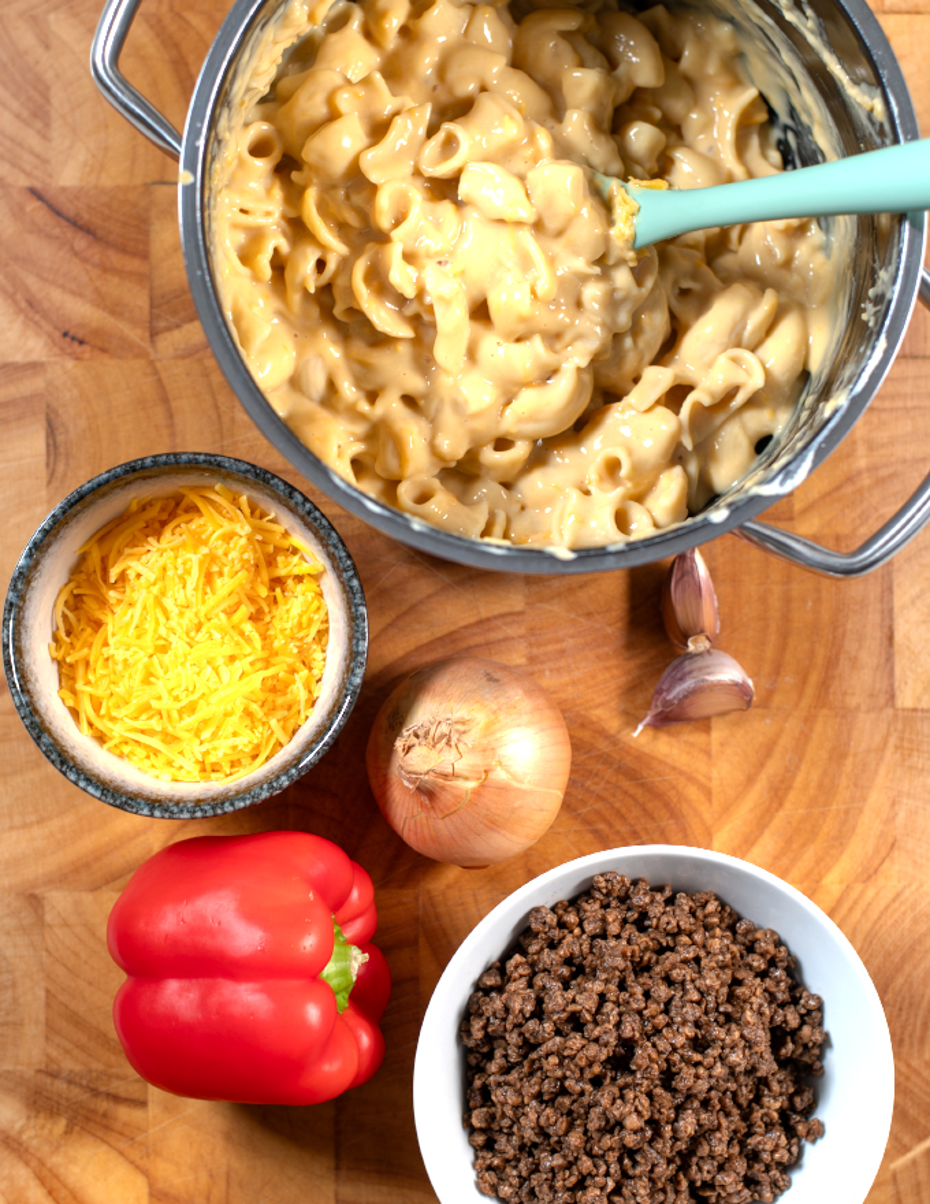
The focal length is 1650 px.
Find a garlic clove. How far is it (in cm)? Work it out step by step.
Position in the image: (699, 690)
Endpoints: (633, 732), (744, 672)
Size in pixels = √((744 − 633)² + (732 − 672)²) = 126 px
Actual size ≈ 4.2 cm
Depth = focal length × actual size / size in pixels = 1650 × 4.2 / 126 = 55.0 cm
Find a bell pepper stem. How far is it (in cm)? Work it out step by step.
Position in the image: (342, 967)
Endpoints: (334, 920), (341, 1011)
Size in pixels = √((341 − 334)² + (1011 − 920)²) = 91 px
Actual size ≈ 3.0 cm
Depth = focal length × actual size / size in pixels = 1650 × 3.0 / 91 = 54.4 cm
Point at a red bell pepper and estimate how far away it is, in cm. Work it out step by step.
Position in the image: (249, 969)
Endpoints: (137, 870), (369, 1076)
Size in pixels = √((369 − 137)² + (1076 − 870)²) = 310 px
Actual size ≈ 9.9 cm
Depth = focal length × actual size / size in pixels = 1650 × 9.9 / 310 = 52.7 cm
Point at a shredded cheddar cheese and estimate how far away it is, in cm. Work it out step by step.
Position in the image: (192, 636)
Endpoints: (173, 779), (216, 486)
Size in pixels = √((216 − 173)² + (779 − 486)²) = 296 px
Actual size ≈ 9.5 cm
Depth = focal length × actual size / size in pixels = 1650 × 9.5 / 296 = 53.0 cm
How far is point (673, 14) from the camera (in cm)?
51.4
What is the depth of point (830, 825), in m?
0.574
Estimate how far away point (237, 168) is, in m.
0.487
